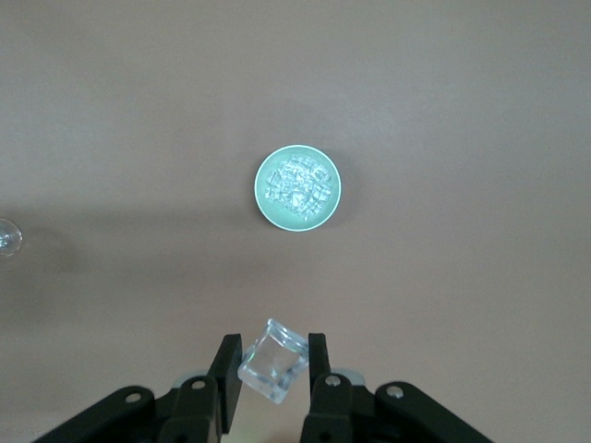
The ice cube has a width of 0.025 m.
